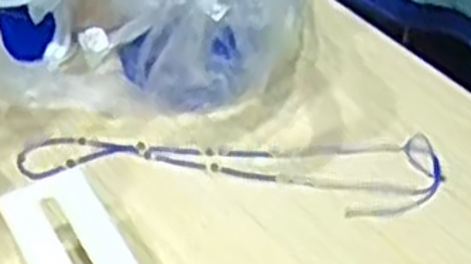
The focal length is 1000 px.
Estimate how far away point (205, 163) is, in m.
0.576
